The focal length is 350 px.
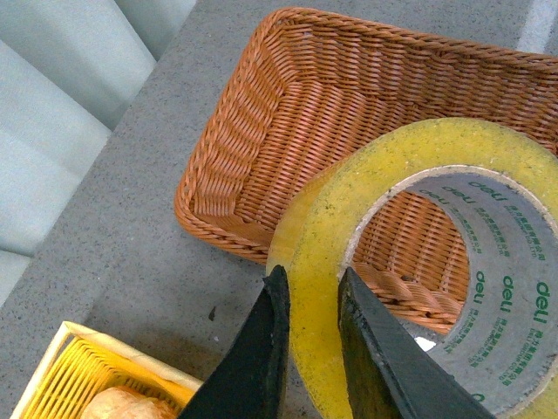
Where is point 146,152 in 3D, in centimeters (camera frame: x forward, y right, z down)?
(39.5, -15.0, -7.1)

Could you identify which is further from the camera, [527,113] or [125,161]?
[125,161]

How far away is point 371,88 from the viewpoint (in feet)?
1.151

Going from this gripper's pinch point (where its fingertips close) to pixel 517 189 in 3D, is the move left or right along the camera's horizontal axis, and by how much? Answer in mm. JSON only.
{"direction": "right", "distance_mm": 63}

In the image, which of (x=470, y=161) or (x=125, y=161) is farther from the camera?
(x=125, y=161)

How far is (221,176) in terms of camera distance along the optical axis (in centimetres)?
32.5

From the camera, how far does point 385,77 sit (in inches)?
13.23

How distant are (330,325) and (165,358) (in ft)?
0.865

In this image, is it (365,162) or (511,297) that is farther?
(511,297)

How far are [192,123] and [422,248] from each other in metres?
0.277

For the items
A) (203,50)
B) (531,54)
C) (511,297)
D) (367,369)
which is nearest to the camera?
(367,369)

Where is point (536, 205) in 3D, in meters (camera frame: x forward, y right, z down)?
(0.106, 0.080, -0.003)

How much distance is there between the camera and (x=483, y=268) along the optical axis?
0.143 metres

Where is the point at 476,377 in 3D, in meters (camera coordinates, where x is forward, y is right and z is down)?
(0.120, 0.069, 0.057)

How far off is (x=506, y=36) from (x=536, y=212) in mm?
359

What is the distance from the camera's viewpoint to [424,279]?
0.292 m

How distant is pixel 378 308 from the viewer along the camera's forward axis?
8.0 centimetres

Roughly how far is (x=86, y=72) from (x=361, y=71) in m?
0.291

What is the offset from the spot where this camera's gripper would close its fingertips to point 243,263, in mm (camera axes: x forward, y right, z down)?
(231, -44, 28)

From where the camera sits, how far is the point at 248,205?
1.119 ft

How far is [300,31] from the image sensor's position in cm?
33.6

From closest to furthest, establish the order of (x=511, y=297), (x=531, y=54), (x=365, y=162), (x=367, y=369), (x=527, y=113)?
(x=367, y=369) → (x=365, y=162) → (x=511, y=297) → (x=531, y=54) → (x=527, y=113)

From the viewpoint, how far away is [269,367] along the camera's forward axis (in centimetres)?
6.4

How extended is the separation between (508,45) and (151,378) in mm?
465

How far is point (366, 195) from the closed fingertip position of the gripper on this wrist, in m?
0.028

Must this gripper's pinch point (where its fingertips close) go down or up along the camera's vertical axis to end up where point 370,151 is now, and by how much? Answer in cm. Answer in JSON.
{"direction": "up", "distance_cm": 3.6}

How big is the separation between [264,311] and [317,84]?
333 millimetres
